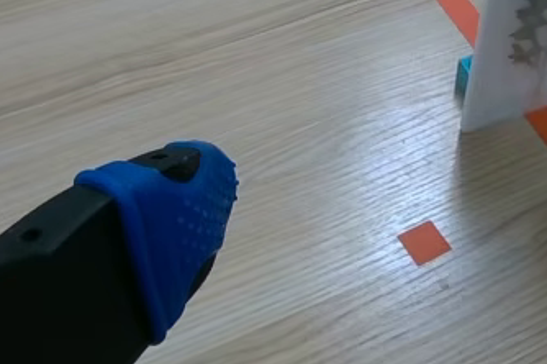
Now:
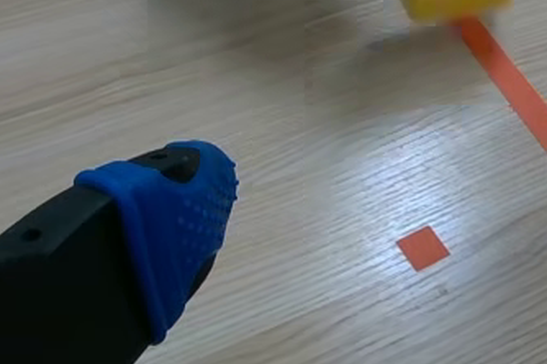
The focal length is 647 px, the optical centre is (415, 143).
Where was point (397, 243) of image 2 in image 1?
[398, 237]
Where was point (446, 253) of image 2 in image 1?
[447, 247]
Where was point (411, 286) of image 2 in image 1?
[413, 280]
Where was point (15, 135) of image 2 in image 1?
[15, 129]
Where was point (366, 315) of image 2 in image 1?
[367, 310]
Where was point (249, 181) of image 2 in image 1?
[251, 175]
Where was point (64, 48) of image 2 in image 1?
[64, 41]
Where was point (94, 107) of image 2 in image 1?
[94, 101]
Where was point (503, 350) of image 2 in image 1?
[505, 344]
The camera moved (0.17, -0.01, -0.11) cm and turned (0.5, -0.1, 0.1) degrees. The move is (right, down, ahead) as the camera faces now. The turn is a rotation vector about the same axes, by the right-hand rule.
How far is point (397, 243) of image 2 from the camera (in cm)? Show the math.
Same point in image 1: (398, 237)
Lens distortion: small
Corrected for the turn = (398, 237) rotated by (-0.5, 0.1, -0.1) degrees = (399, 243)
Disparity in x = 399 - 397 = 2 px, too small to triangulate
Depth by eye: about 32.8 cm
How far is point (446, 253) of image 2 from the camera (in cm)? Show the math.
Same point in image 1: (447, 247)
Lens distortion: small
Corrected for the turn = (447, 247) rotated by (-0.5, 0.1, -0.1) degrees = (448, 253)
Disparity in x = 448 - 446 = 2 px, too small to triangulate
Depth by eye: about 32.7 cm
